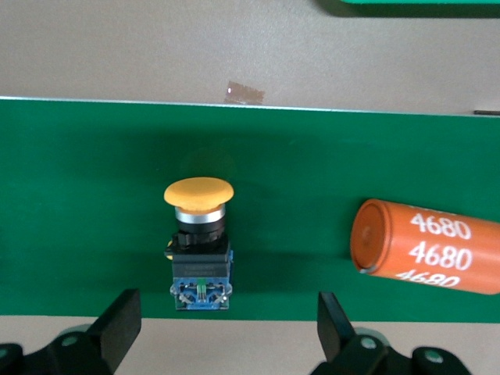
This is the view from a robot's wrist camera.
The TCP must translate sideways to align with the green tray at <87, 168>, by 8.9 centimetres to the left.
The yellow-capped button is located 6.0 centimetres from the end effector's fingertips.
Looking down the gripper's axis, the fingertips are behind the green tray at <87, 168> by 2.8 centimetres.
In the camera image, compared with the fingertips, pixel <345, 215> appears higher.
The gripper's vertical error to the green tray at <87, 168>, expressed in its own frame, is 7.0 centimetres up.
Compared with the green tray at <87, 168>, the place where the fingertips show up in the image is lower.
